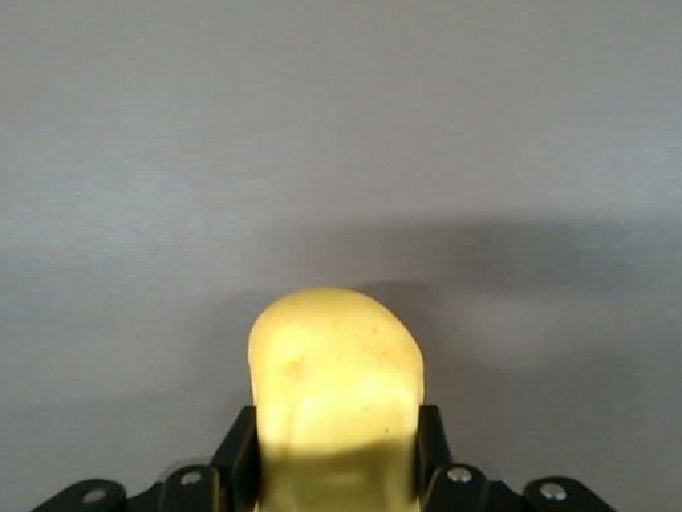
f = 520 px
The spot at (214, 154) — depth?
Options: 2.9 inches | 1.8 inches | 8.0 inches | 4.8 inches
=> 8.0 inches
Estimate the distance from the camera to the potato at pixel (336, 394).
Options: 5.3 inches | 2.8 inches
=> 5.3 inches
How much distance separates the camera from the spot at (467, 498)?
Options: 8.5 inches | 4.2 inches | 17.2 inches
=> 4.2 inches
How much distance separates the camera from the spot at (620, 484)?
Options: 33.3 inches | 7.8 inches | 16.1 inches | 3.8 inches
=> 7.8 inches
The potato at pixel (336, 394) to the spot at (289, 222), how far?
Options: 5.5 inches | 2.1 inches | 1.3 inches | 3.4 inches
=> 3.4 inches
